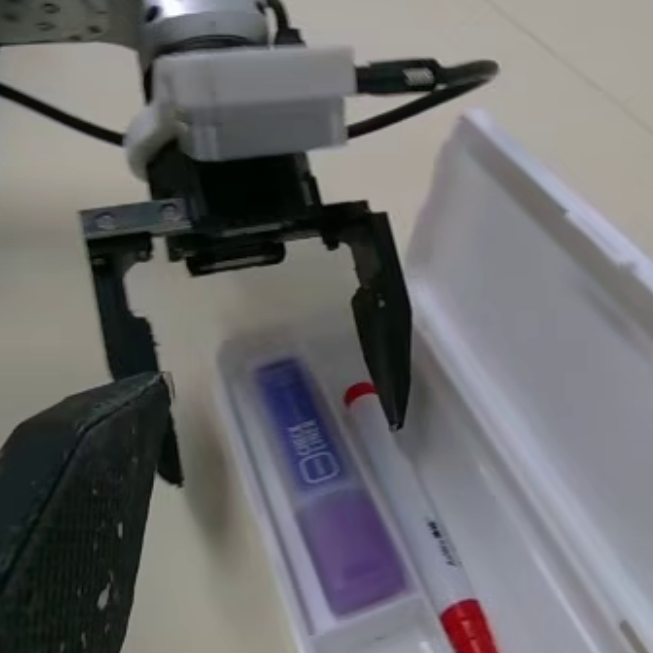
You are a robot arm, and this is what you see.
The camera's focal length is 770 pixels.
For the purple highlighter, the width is 2.3 cm.
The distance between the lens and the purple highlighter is 24.9 cm.
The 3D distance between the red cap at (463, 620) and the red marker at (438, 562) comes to 2.4 cm.
